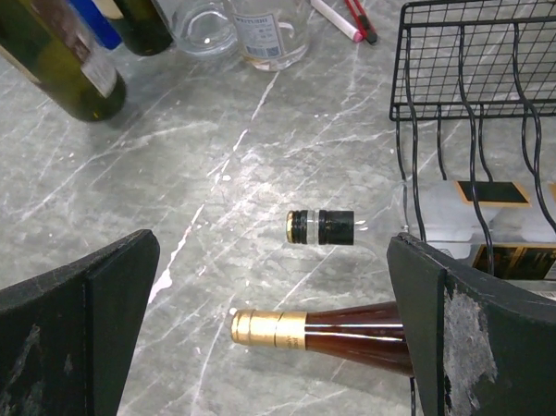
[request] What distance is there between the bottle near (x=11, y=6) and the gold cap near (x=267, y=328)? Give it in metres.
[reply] 0.351 m
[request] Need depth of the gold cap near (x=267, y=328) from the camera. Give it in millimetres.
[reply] 318 mm
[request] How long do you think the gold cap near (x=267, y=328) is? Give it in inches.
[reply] 2.4 in
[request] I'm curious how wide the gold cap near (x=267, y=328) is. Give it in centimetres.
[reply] 2.6 cm
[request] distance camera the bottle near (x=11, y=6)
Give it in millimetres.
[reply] 345 mm
